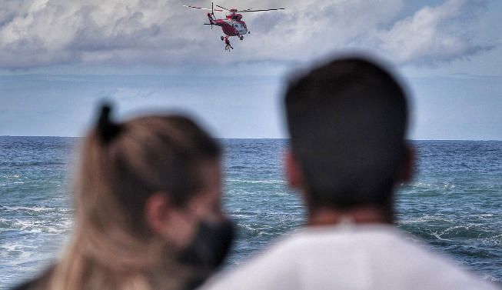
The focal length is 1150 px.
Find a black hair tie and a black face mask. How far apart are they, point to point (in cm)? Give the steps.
Black hair tie: pixel (107, 125), depth ≈ 174.3 cm
Black face mask: pixel (208, 245), depth ≈ 172.6 cm
Difference in the image plane ≈ 23.8 cm
Depth difference = 174.3 - 172.6 = 1.7 cm
Distance = sqrt(difference in the image plane^2 + depth difference^2) = sqrt(23.8^2 + 1.7^2) = 23.9 cm
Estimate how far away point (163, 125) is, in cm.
171.1
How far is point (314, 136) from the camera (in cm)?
150.9
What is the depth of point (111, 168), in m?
1.713
